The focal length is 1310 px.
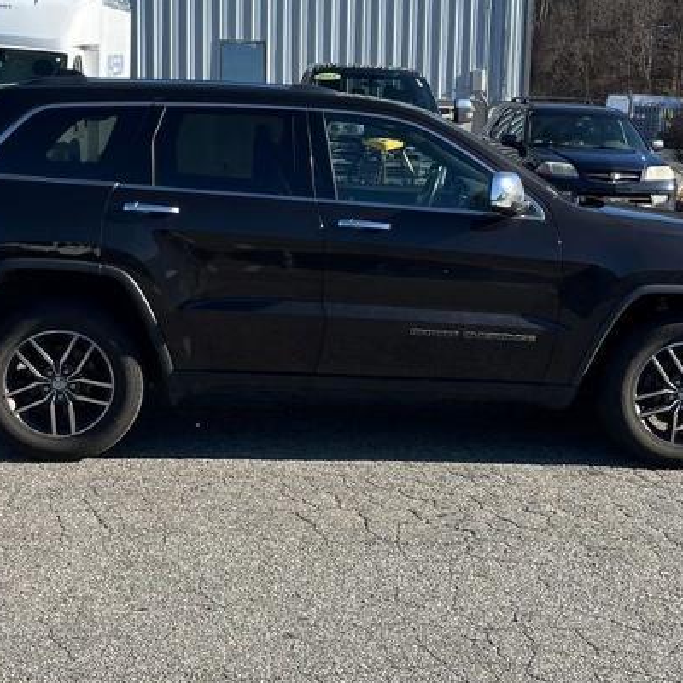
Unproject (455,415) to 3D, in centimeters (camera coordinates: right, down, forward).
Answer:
(63, 41, 724)

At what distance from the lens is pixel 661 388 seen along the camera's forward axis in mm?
6322

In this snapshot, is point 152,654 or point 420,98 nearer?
point 152,654

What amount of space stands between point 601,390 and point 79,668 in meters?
3.13

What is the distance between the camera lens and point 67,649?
429 cm

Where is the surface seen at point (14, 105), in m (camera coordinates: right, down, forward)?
(-1.57, -1.13, 6.25)

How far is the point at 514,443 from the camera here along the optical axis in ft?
22.2

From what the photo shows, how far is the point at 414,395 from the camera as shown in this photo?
6.25 meters

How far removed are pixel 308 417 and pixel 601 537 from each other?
6.98 feet

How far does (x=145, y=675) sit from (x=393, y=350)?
7.93ft

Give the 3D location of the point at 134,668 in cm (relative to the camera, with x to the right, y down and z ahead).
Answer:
(-65, 103, 417)

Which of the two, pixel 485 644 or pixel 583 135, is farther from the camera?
pixel 583 135

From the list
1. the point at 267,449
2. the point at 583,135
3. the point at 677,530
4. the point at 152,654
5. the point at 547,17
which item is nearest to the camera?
the point at 152,654

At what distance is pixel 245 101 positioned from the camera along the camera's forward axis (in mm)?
6263

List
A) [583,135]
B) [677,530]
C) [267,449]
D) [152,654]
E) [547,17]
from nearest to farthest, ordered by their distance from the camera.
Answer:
1. [152,654]
2. [677,530]
3. [267,449]
4. [583,135]
5. [547,17]

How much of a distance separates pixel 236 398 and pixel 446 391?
1.01 meters

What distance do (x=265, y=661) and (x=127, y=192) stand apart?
2651mm

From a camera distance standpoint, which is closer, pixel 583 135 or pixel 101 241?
pixel 101 241

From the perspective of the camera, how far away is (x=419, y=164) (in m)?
6.22

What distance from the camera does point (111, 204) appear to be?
6075 millimetres

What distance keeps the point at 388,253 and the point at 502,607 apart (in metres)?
1.96

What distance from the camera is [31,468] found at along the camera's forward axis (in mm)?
6172

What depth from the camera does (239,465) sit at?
626 centimetres
